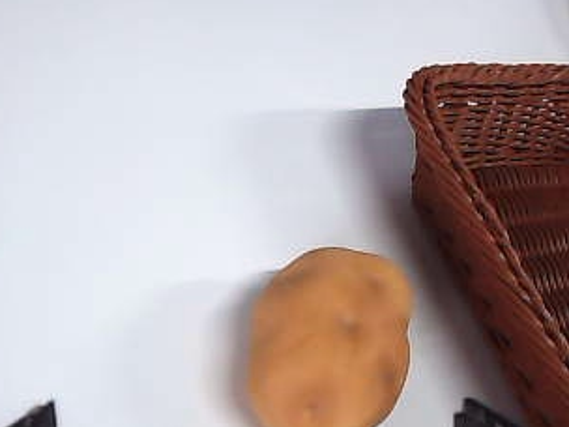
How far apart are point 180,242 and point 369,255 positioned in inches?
3.49

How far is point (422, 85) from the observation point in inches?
16.48

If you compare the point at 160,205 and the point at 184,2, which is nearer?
the point at 160,205

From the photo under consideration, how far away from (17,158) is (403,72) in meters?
0.256

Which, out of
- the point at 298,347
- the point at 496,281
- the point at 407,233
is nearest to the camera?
the point at 298,347

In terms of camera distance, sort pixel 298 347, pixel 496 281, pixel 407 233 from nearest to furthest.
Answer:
pixel 298 347, pixel 496 281, pixel 407 233

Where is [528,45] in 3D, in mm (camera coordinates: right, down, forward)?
(172, -118, 614)

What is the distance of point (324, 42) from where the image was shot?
52.2 centimetres

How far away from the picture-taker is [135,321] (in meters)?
0.356

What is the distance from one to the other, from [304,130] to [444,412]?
0.560 ft

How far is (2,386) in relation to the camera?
0.316 m

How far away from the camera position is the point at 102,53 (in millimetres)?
440

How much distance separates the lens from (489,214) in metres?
0.371

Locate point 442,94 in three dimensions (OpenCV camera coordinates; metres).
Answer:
(0.079, -0.059, 0.430)

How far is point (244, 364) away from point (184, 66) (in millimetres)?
176

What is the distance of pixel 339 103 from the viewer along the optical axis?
49.3cm

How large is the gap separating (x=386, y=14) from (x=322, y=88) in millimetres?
102

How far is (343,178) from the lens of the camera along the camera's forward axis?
45.8cm

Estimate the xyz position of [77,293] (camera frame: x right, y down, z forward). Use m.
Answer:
(-0.087, 0.033, 0.353)

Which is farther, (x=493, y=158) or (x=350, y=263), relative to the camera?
(x=493, y=158)

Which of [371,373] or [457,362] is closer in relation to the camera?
[371,373]

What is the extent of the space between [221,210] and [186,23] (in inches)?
5.06

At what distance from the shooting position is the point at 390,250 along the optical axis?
43.8cm
